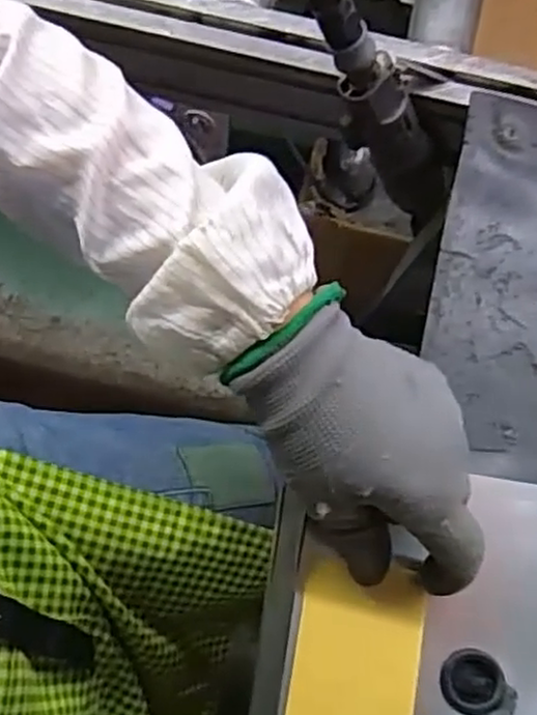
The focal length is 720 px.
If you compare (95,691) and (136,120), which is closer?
(136,120)

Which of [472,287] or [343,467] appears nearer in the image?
[343,467]

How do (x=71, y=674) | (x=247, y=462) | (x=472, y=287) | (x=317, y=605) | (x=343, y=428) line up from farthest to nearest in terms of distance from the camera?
(x=247, y=462) > (x=71, y=674) > (x=472, y=287) > (x=317, y=605) > (x=343, y=428)

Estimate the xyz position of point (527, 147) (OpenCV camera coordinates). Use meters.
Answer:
(0.165, -0.135, 0.482)

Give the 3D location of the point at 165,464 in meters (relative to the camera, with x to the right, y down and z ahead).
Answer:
(-0.083, 0.086, 0.573)

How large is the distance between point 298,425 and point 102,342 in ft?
3.071

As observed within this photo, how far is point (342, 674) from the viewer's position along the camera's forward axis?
1.160 feet

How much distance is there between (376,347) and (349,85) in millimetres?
211

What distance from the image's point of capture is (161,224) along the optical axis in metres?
0.301

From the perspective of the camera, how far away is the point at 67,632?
0.489m

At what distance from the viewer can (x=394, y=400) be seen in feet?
1.025

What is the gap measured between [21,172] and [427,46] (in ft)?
1.065

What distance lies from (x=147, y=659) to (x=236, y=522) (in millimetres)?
134

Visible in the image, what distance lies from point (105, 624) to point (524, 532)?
0.321 metres

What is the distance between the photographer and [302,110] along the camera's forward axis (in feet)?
1.800

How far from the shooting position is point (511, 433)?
1.442 feet

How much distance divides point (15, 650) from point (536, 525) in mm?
307

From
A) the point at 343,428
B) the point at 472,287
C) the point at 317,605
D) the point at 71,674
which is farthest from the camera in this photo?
the point at 71,674

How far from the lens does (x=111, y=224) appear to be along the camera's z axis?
308 mm

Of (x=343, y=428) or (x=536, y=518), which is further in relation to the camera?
(x=536, y=518)

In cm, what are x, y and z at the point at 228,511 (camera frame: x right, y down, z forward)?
(-3.3, 12.4, 57.9)

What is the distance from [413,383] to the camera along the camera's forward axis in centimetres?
32.5

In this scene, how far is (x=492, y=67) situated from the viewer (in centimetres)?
50.9
